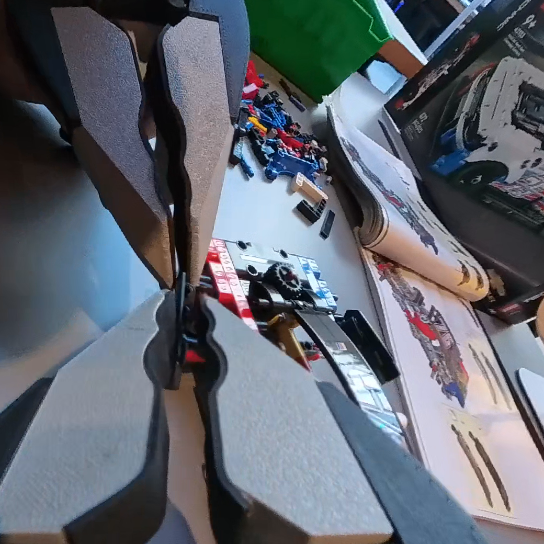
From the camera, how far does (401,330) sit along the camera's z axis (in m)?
0.401

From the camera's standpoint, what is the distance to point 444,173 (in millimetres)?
735

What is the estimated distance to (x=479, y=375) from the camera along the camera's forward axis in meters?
0.455

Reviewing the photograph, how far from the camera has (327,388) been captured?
9.5 cm

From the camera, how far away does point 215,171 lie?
0.539 feet

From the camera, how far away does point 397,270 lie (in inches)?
18.60
